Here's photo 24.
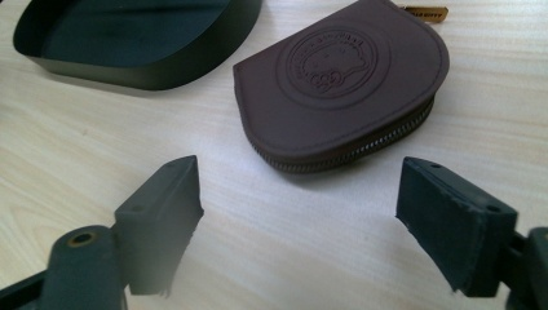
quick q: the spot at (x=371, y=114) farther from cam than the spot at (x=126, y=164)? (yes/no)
No
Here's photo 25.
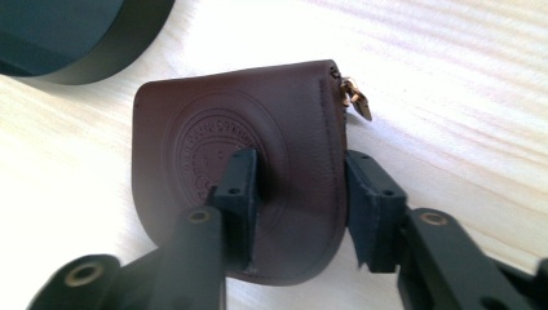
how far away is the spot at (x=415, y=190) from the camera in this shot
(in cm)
13.9cm
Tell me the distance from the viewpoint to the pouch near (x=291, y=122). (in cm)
9.3cm
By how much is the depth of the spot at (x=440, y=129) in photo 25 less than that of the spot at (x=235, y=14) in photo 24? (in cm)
6.9cm
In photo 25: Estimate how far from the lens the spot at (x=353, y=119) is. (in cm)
14.1cm
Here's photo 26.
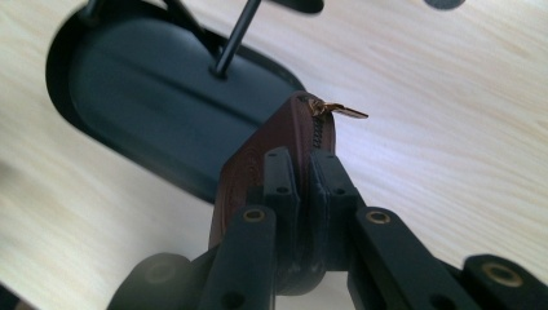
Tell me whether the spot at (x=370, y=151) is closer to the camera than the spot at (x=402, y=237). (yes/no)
No
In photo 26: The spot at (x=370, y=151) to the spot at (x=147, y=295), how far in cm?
26.4cm
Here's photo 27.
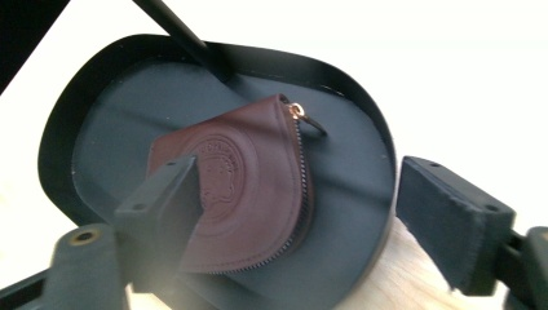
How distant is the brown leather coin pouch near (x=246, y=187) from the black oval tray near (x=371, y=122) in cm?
8.1cm
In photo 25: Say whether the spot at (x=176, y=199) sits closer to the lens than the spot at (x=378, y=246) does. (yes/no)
No
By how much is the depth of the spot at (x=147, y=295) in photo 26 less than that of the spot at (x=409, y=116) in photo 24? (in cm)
7.9cm
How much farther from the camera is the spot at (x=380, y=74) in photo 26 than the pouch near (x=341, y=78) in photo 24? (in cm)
14.5cm
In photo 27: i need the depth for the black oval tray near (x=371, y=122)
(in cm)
16.2cm
